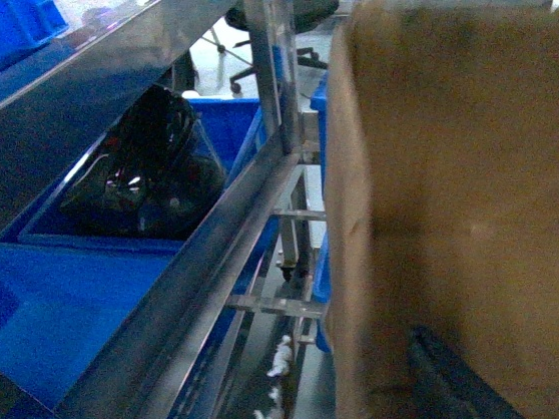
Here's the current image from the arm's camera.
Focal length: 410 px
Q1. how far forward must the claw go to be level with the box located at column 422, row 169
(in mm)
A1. 210

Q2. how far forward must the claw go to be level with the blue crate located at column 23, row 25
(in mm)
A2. 311

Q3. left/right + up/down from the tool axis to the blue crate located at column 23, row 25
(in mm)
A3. left by 255, up by 61

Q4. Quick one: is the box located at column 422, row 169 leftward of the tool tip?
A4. no

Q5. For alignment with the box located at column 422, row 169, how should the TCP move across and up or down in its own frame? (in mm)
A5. right by 67, down by 30

